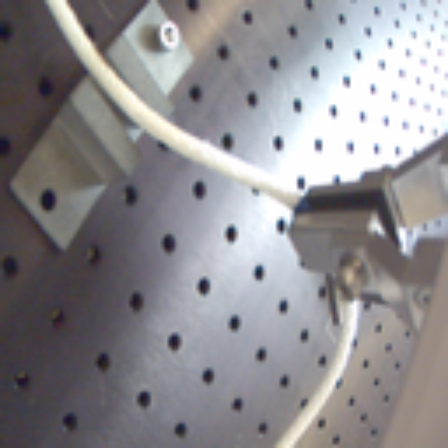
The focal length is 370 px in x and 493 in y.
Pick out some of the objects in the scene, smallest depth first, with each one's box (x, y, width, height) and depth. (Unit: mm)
1. silver metal bracket: [10, 4, 182, 244]; 125 mm
2. metal screw: [158, 21, 24, 31]; 153 mm

